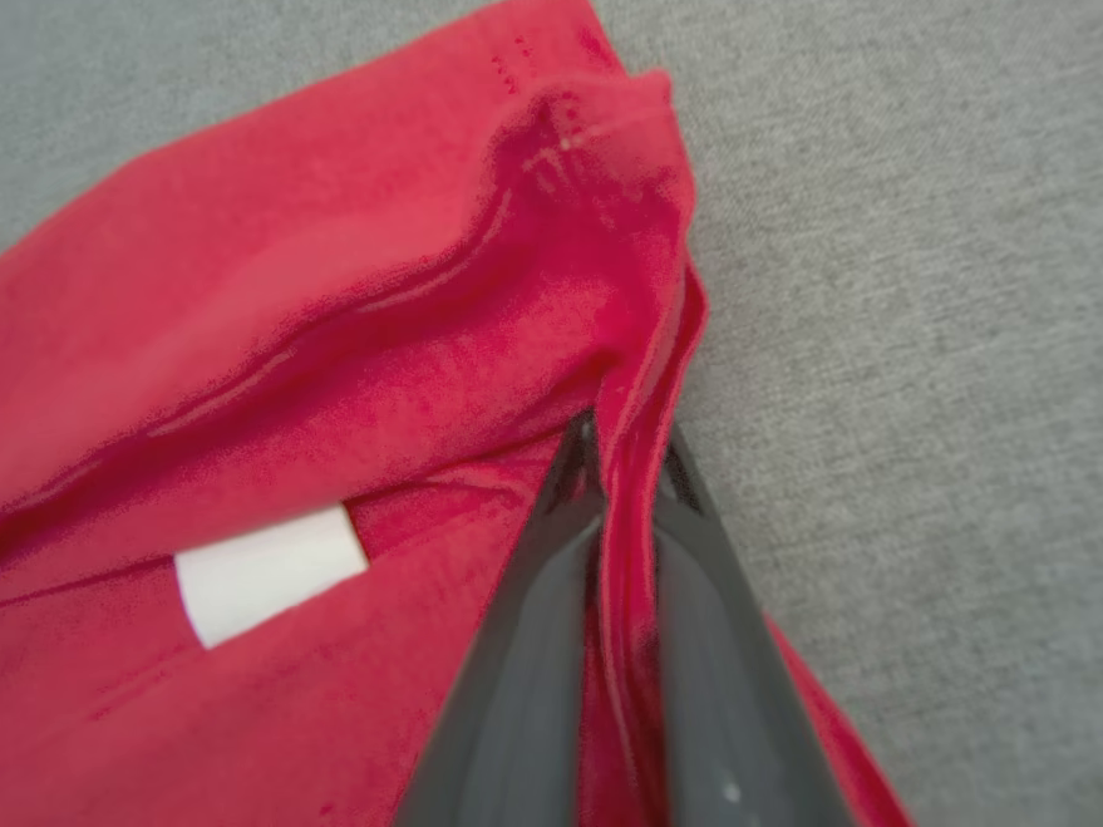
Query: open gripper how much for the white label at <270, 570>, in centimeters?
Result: ~1.3 centimeters
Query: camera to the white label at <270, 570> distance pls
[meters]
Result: ~0.092 meters
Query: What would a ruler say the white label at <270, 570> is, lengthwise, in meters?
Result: ~0.029 meters
